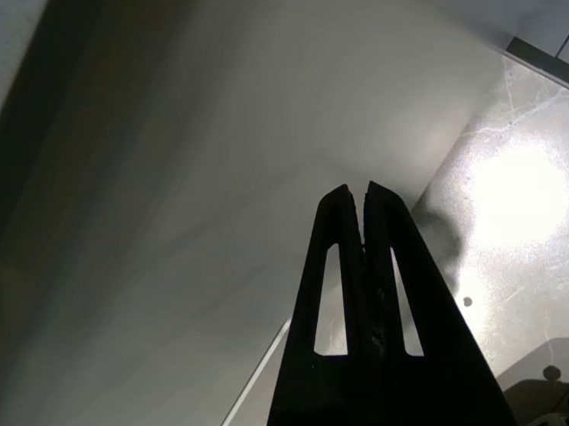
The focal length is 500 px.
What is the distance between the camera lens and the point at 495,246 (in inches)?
31.91

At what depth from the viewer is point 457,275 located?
0.83 m

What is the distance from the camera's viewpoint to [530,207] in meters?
0.79

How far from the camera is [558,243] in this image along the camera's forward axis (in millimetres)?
778

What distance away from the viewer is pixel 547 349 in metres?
0.78

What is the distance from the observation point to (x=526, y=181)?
79.2 centimetres

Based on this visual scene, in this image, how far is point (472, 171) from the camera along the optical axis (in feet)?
2.69

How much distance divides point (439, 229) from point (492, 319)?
17.6 centimetres

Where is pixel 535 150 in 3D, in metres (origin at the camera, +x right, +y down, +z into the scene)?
(0.410, -0.103, 0.786)

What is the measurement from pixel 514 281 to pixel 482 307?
68 mm

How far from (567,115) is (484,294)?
322mm

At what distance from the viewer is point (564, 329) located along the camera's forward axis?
0.78m

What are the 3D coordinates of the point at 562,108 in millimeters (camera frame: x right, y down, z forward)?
(446, -168, 771)

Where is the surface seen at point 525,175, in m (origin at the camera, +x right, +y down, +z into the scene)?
(0.396, -0.062, 0.792)

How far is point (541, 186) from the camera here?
0.79 metres
